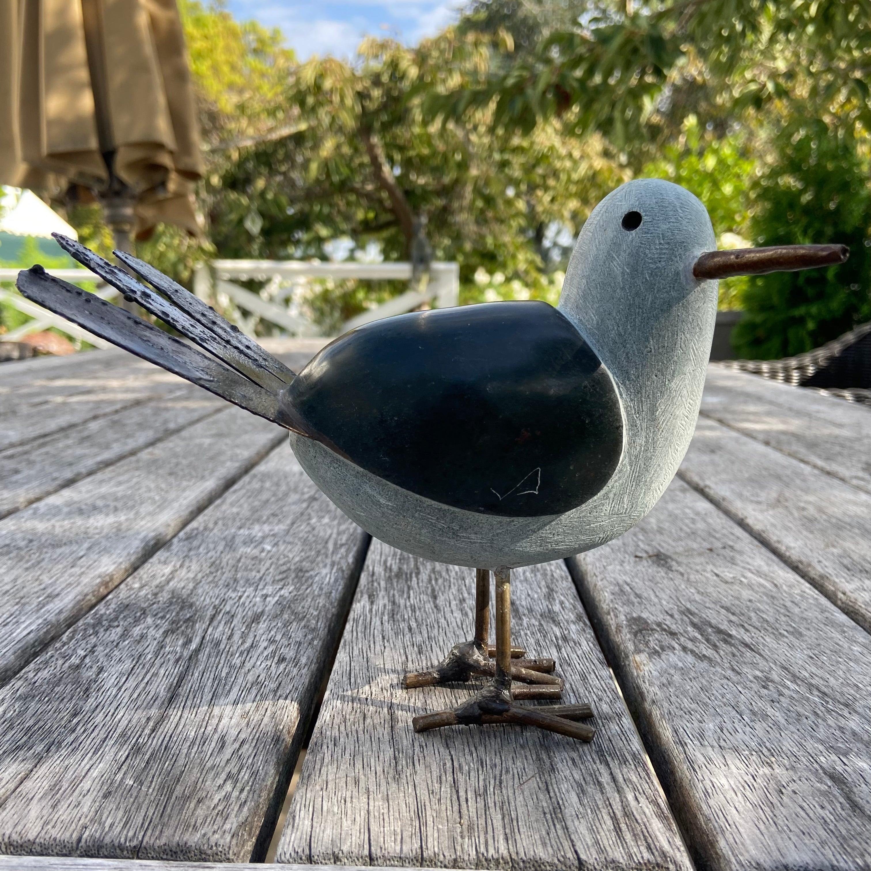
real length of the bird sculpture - 0.233 m
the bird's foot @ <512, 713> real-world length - 0.053 m
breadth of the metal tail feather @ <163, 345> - 0.013 m
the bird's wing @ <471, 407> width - 0.057 m
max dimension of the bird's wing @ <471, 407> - 0.093 m
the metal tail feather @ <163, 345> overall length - 0.090 m
